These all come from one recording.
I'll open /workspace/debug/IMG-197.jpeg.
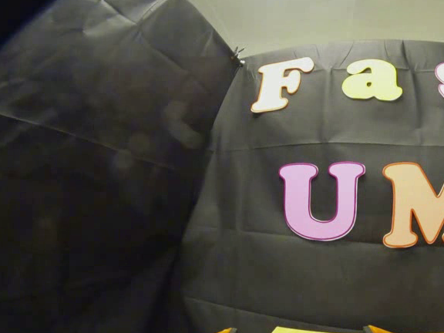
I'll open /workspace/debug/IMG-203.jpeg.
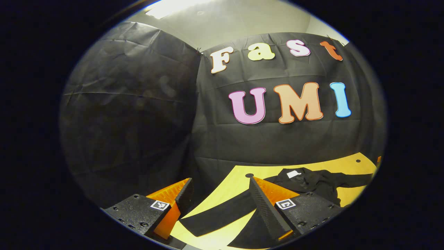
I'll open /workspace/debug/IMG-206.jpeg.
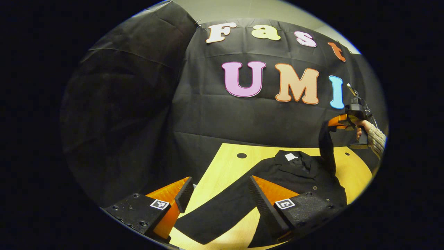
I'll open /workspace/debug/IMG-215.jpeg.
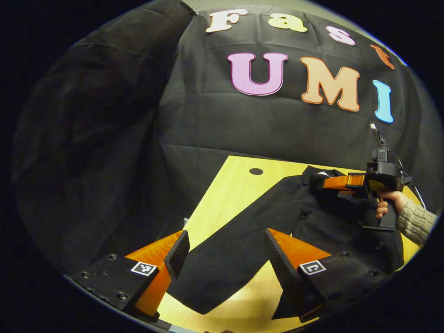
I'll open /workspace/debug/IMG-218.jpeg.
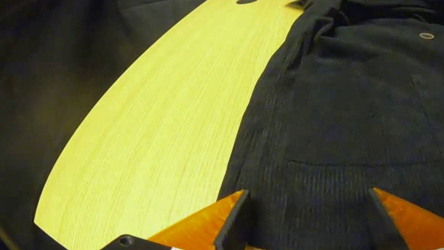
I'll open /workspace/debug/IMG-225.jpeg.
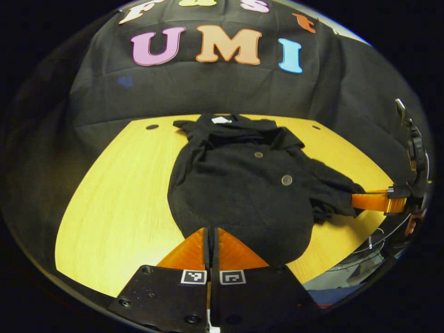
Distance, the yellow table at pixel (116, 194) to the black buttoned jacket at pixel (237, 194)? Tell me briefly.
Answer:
It comes to 21.3 centimeters.
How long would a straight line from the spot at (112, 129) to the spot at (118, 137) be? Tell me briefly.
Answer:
Roughly 36.3 centimeters.
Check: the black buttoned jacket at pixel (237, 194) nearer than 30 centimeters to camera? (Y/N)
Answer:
Y.
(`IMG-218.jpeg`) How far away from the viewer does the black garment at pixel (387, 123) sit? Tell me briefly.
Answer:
I'd estimate 14.1 centimeters.
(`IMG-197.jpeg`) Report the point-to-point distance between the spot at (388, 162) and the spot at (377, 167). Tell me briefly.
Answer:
I get 4.3 centimeters.
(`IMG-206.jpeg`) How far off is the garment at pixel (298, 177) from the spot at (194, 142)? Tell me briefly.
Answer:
Just about 74.8 centimeters.
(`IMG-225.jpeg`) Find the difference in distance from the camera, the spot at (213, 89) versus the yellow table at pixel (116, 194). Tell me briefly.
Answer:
By about 43.2 centimeters.
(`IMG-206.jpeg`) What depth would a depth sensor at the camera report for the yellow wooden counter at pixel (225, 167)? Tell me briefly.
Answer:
Maybe 41.0 centimeters.
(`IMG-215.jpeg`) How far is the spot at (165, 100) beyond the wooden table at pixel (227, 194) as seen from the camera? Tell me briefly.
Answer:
About 32.7 centimeters.
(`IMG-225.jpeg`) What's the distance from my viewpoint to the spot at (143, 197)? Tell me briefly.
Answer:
Looks like 21.4 centimeters.
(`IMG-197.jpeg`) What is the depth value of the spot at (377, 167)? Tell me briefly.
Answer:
64.1 centimeters from the camera.
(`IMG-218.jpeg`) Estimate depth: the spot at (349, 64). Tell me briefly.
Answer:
That's 19.7 centimeters.
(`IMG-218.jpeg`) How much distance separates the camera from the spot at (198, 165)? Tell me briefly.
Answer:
Somewhere near 17.2 centimeters.
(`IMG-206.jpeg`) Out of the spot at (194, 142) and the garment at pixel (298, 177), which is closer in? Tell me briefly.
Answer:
The garment at pixel (298, 177) is closer to the camera.
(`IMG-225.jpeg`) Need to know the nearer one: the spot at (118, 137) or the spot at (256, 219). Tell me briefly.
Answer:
It looks like the spot at (256, 219) is nearer.
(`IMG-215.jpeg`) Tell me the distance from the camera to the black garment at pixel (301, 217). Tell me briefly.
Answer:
Roughly 26.1 centimeters.
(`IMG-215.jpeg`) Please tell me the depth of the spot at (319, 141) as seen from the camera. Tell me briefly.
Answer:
The camera is 57.9 centimeters from the spot at (319, 141).
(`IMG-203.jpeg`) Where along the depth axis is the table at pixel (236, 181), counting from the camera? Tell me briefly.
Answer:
Its depth is about 50.7 centimeters.
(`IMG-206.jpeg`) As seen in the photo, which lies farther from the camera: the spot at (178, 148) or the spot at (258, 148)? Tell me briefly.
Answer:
It's the spot at (178, 148).
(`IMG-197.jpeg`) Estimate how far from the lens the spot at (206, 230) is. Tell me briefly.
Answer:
91.1 centimeters from the camera.
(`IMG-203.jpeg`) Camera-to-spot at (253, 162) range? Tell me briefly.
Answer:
Around 77.0 centimeters.
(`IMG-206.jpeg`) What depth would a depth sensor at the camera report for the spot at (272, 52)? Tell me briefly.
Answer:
That's 53.3 centimeters.
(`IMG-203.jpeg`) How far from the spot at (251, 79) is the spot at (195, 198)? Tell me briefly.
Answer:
Roughly 126.0 centimeters.
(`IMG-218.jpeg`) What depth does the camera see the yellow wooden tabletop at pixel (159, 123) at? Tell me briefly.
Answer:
Close to 22.0 centimeters.
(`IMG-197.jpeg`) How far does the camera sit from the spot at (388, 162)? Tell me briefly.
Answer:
Somewhere near 62.3 centimeters.
